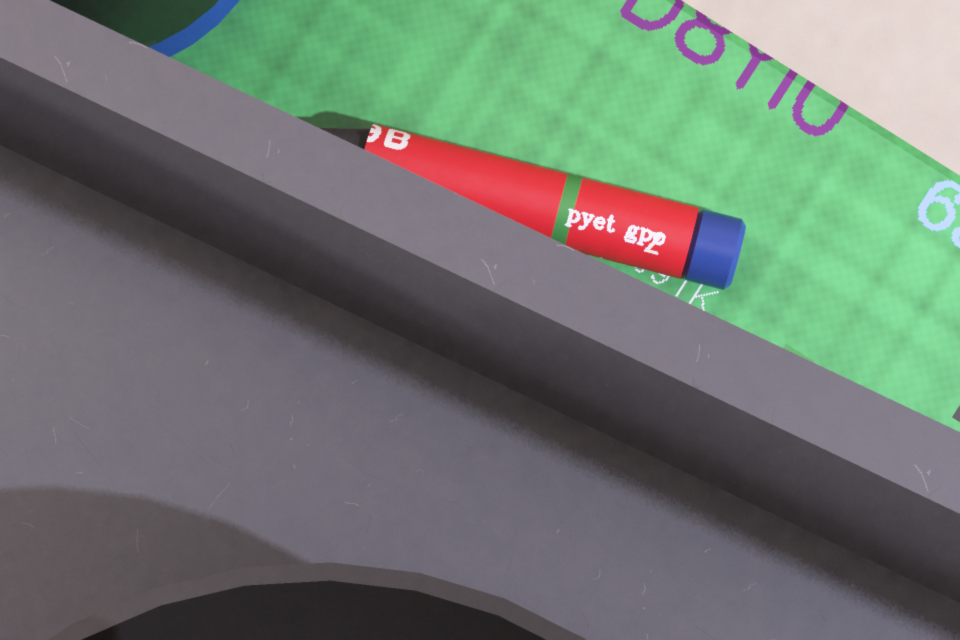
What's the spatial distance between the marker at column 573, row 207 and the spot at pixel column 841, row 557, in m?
0.079

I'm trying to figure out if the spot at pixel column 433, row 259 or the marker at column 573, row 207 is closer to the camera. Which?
spot at pixel column 433, row 259

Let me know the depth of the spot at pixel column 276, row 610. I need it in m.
0.581

